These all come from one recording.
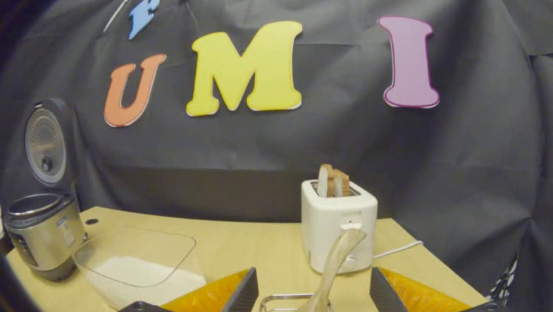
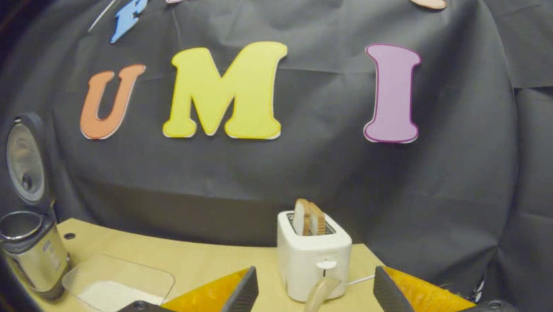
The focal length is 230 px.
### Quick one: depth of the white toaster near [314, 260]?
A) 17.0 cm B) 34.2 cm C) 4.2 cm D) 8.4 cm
B

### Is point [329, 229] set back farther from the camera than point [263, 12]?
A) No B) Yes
A

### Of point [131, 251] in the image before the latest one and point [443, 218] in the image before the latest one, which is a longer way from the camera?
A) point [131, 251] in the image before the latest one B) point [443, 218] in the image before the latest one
B

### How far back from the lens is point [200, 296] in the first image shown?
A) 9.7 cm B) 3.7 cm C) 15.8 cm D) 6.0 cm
A

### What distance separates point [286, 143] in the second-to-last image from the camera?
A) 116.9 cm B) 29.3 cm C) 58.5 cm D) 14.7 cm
C

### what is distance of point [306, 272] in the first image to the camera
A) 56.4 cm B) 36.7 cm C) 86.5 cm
B

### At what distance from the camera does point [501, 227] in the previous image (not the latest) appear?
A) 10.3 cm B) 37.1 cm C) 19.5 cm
B

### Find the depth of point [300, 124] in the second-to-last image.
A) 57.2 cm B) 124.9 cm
A

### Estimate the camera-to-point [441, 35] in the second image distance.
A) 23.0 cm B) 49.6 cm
B

